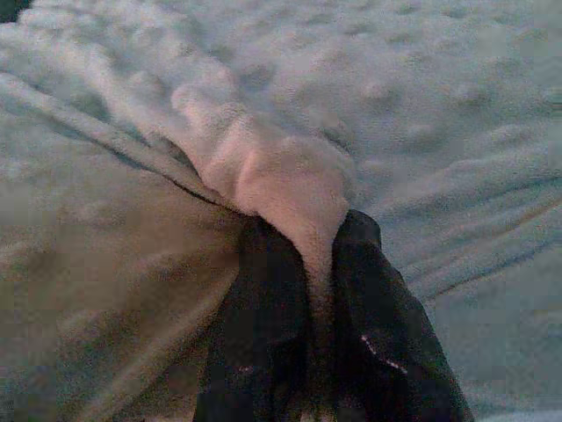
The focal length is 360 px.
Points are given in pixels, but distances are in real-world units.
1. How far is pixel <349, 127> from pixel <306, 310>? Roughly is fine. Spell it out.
eight centimetres
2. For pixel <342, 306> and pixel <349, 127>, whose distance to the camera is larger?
pixel <349, 127>
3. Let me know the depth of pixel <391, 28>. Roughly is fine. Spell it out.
sixteen centimetres
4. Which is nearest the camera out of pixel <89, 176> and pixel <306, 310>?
pixel <306, 310>
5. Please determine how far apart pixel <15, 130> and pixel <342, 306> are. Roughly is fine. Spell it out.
eleven centimetres
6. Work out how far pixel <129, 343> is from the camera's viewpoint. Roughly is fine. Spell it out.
seven centimetres
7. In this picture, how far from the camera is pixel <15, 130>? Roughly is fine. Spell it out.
eleven centimetres
